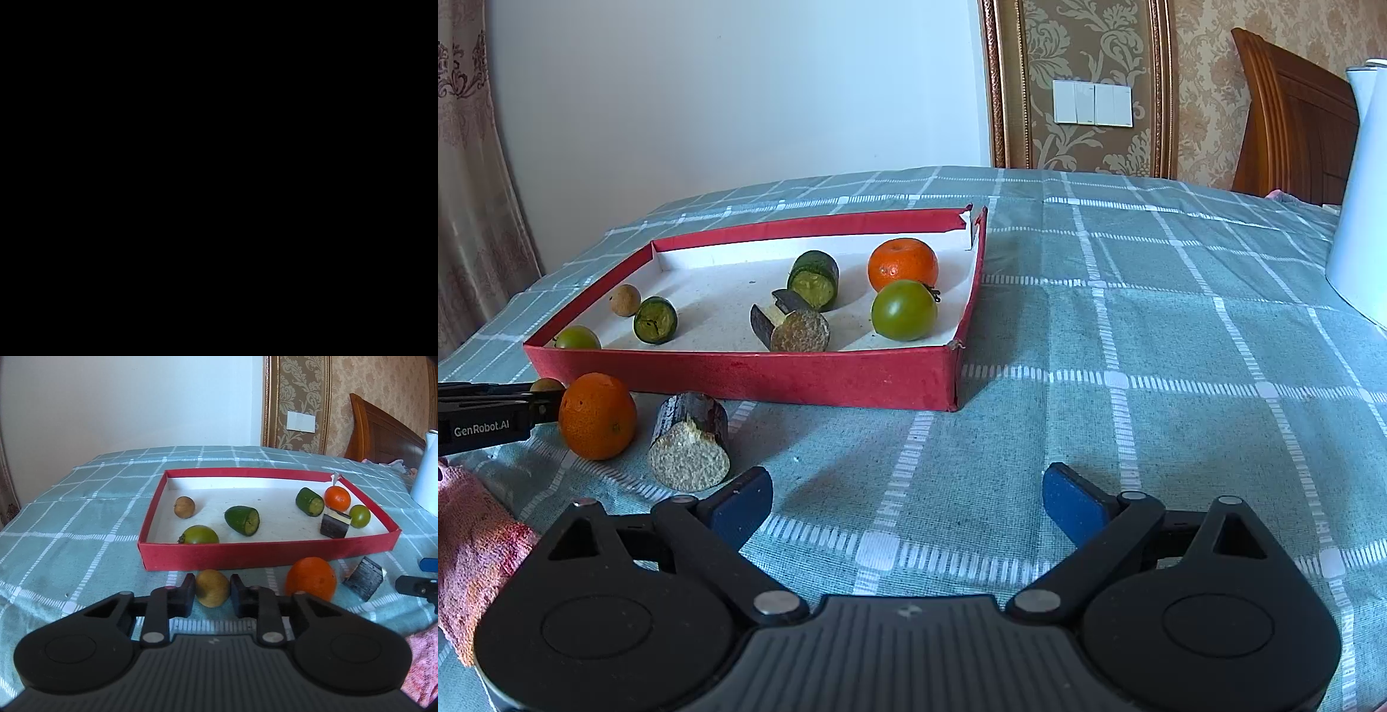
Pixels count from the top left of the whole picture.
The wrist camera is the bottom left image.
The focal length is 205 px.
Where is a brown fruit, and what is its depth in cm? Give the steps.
Location: (185, 507)
Opposite edges: (184, 496), (184, 518)
Apparent size = 518 − 496 = 22 px
Actual size ≈ 2.7 cm
Distance from the camera = focal length × actual size / apparent size = 205 × 2.7 / 22 = 25.2 cm
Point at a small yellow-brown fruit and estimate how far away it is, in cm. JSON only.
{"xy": [212, 587], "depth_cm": 13.7}
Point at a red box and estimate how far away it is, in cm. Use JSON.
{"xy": [268, 553], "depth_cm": 16.9}
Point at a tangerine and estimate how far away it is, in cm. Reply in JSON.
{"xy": [337, 498], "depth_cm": 26.0}
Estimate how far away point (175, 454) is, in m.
0.53
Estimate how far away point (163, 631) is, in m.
0.07
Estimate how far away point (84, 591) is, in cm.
15.2
